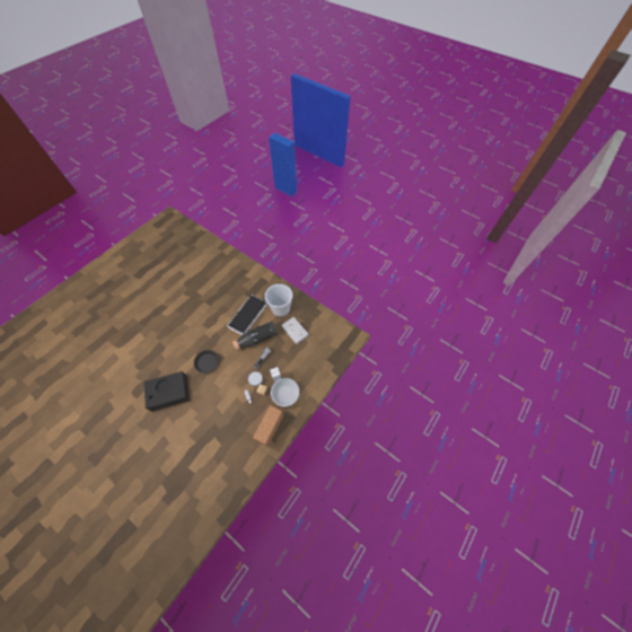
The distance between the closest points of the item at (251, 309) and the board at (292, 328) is 9cm.
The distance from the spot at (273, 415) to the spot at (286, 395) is 9cm.
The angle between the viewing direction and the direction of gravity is 29°.
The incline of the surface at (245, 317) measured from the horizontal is 0°.
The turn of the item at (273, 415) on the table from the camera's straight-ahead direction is 24°.
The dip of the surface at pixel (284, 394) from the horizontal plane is 0°.
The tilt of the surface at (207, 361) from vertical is 90°.
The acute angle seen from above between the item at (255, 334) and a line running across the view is 28°.
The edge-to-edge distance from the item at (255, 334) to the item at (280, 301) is 3cm.
